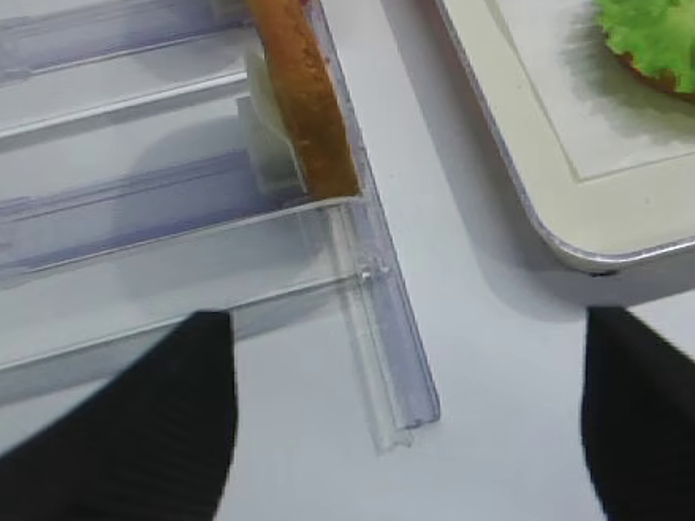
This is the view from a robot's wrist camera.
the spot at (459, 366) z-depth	294 mm
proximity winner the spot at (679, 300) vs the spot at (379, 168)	the spot at (679, 300)
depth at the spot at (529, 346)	294 mm
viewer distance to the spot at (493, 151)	340 mm
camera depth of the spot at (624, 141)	330 mm
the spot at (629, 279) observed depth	303 mm
